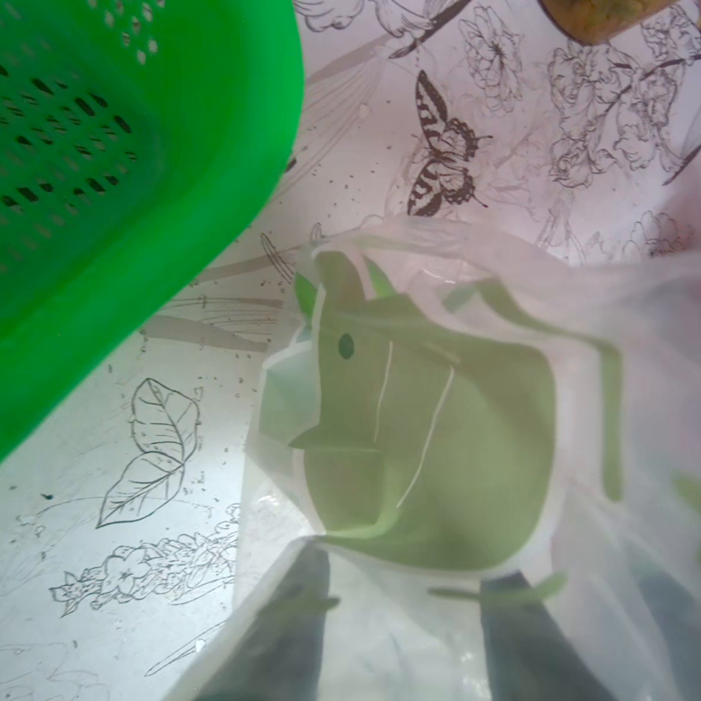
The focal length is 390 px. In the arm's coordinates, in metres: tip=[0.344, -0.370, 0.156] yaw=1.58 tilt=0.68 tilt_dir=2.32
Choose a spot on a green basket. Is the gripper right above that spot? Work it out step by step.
Green basket: pixel (82, 132)
Going straight down, the gripper lands at: (276, 434)
Error right in the picture ≈ -0.079 m
Error up in the picture ≈ 0.132 m
Picture right, in the arm's axes = (cos(yaw), sin(yaw)) = (cos(1.58), sin(1.58)) = (-0.009, 1.000)
Picture up, in the arm's axes = (-sin(yaw), cos(yaw)) = (-1.000, -0.009)
Move = error right × picture right + error up × picture up = -0.079 × (-0.009, 1.000) + 0.132 × (-1.000, -0.009) = (-0.131, -0.080) m
Goal = tip + move = (0.344, -0.370) + (-0.131, -0.080) = (0.213, -0.450) m
Distance to move = √((-0.131)² + (-0.080)²) = 0.153 m
Lined up (within 0.02 m)? 0.153 ≥ 0.02, so no
